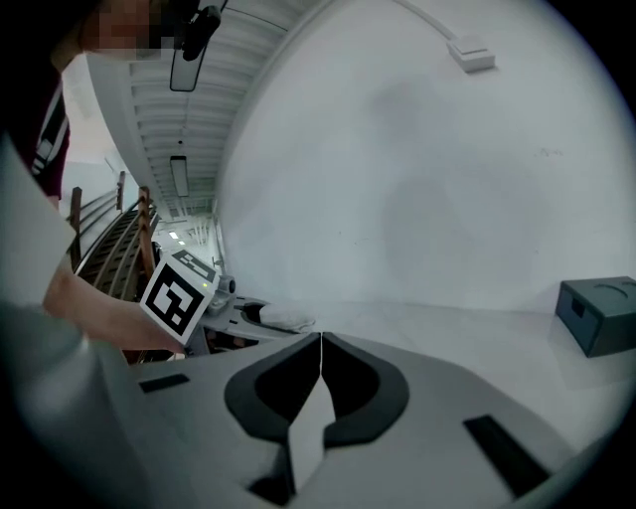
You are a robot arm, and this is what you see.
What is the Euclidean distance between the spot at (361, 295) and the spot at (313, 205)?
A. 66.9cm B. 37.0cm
B
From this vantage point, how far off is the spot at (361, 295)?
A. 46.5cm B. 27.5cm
A
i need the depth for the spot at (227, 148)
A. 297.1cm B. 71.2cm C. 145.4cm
C
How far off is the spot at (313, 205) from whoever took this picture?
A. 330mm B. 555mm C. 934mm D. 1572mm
B
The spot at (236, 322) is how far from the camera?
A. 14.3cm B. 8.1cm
A
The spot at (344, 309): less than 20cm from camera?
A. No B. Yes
A
